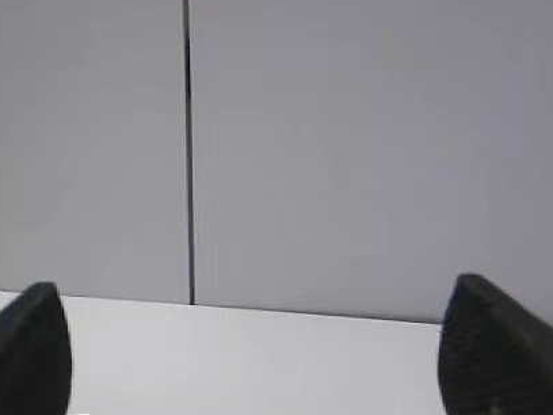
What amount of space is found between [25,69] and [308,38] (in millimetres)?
206

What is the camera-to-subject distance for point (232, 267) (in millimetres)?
541

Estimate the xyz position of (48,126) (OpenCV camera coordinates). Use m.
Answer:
(-0.172, -0.061, 0.498)

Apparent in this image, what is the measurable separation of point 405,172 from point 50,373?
40.9cm

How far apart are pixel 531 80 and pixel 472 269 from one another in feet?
0.498

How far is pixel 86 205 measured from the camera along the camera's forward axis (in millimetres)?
526

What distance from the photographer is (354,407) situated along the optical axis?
0.457 m

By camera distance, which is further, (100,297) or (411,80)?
(100,297)

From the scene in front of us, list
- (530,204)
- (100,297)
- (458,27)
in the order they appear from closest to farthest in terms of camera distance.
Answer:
(458,27)
(530,204)
(100,297)

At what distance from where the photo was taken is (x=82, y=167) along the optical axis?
1.675ft

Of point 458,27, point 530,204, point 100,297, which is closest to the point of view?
point 458,27

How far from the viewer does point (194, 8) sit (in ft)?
1.477

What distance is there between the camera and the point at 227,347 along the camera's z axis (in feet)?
1.669

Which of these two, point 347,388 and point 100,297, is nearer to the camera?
point 347,388

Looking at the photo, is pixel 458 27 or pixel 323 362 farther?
pixel 323 362

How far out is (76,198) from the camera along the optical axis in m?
0.523

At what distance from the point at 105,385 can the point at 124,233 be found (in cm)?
12.3

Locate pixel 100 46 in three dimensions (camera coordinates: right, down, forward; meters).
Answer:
(-0.124, -0.113, 0.466)

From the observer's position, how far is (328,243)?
1.717 ft

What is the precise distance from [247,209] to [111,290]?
0.467ft

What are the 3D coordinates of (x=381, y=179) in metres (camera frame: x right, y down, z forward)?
(0.078, -0.021, 0.496)

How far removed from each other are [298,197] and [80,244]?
7.27 inches

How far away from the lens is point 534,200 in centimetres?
49.4
